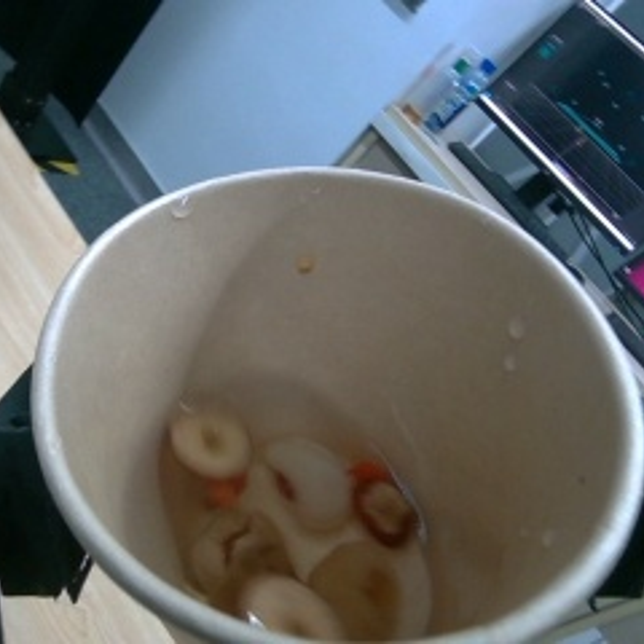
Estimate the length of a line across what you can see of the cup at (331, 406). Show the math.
True size: about 7.0 cm
Edge pixels: (33, 406), (639, 406)
Size in the image = 639 - 33 = 606 px
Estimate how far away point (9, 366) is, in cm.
40.5
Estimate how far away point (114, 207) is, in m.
1.73
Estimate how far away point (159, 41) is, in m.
1.73
